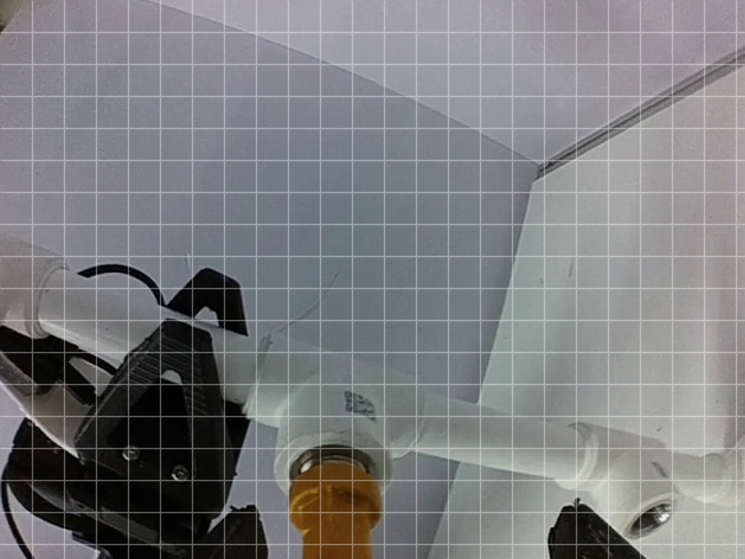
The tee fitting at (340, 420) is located 5.4 cm from the end effector's fingertips.
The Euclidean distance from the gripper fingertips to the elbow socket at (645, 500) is 13.8 cm.
